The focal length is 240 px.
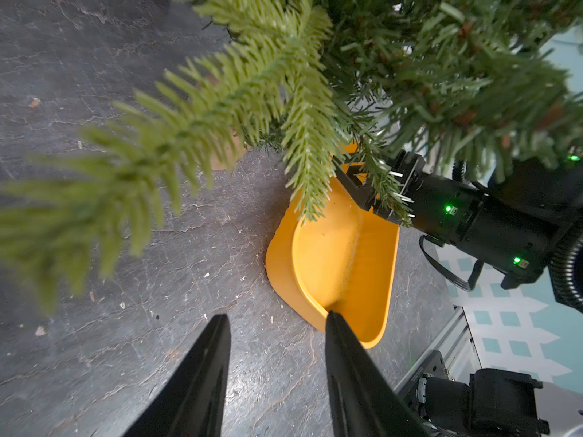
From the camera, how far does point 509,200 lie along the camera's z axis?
0.21m

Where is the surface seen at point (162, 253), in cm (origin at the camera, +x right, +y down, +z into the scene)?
(-11.5, 2.9, 20.9)

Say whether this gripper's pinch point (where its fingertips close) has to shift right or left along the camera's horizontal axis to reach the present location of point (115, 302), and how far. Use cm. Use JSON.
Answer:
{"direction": "left", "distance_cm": 12.8}

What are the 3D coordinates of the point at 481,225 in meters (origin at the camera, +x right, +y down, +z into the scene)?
(0.162, 0.005, 0.224)

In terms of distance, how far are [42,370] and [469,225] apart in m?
0.34

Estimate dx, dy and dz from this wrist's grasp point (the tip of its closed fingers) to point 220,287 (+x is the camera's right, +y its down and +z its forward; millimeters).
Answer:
(-63, 16, 143)

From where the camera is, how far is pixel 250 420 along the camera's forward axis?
229 mm

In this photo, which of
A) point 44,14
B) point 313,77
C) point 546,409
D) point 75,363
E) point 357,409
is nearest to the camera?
point 357,409

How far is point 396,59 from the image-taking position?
104mm

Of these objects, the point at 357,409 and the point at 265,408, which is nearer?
the point at 357,409

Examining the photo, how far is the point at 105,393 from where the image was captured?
0.16 meters

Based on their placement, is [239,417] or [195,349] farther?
[239,417]

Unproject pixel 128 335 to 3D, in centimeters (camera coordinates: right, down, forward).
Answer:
(-12.5, 8.4, 18.0)

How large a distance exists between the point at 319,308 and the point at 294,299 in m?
0.03

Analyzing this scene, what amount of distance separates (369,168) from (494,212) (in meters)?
0.14

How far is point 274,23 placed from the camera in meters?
0.09

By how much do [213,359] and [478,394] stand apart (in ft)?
1.42

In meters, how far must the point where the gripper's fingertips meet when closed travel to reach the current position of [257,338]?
0.17

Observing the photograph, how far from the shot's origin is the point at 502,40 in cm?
10.1

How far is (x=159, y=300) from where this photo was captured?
0.20m

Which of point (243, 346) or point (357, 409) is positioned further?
point (243, 346)

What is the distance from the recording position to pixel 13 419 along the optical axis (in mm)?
134

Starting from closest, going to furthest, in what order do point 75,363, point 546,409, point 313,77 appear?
point 313,77, point 75,363, point 546,409

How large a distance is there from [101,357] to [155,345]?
0.04 meters

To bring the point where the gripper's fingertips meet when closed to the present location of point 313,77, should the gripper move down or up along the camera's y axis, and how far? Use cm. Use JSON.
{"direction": "up", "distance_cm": 10.3}

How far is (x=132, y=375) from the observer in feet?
0.58

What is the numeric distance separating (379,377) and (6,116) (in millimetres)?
267
